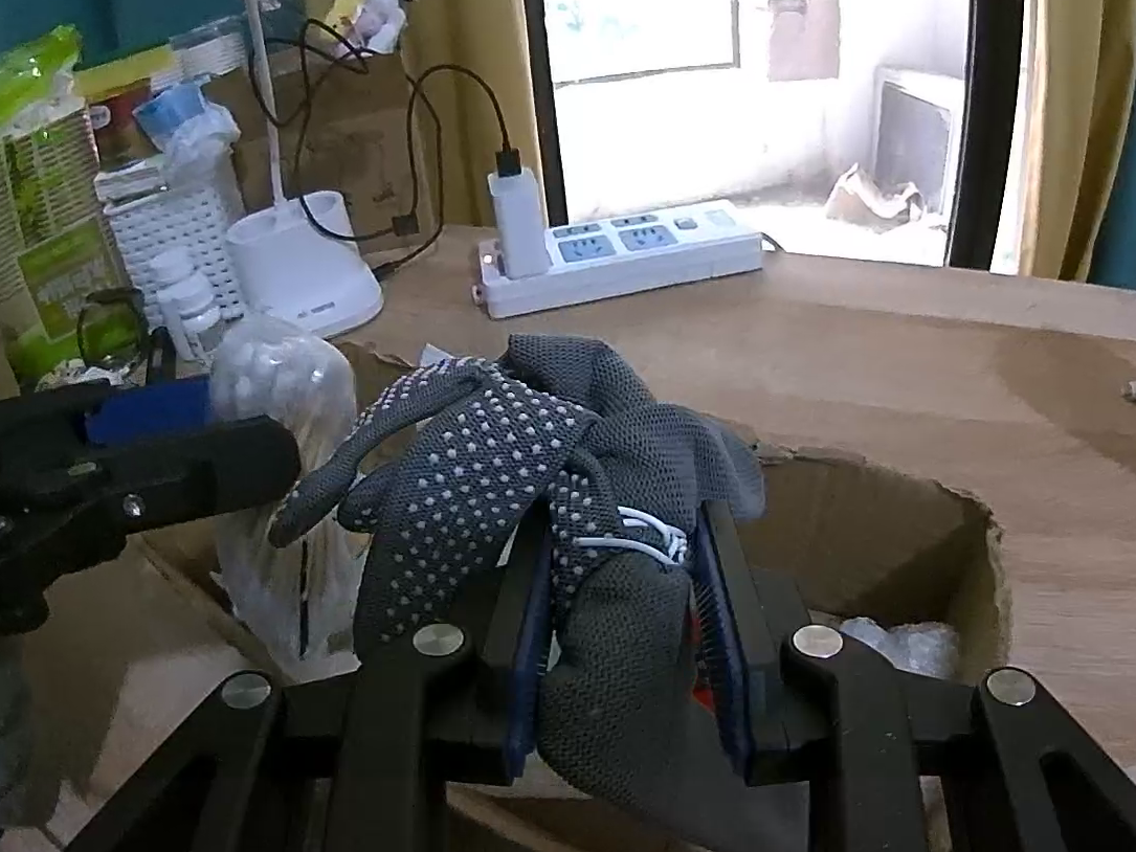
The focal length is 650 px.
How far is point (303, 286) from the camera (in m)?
0.417
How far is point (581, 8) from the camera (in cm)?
202.1
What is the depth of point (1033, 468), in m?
0.254
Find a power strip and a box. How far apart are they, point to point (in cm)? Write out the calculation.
Power strip: at (613, 256), depth ≈ 41.1 cm
Box: at (357, 125), depth ≈ 44.8 cm
Difference across the image ≈ 22.9 cm
Depth difference = 44.8 - 41.1 = 3.7 cm
Total distance = sqrt(difference across the image^2 + depth difference^2) = sqrt(22.9^2 + 3.7^2) = 23.2 cm
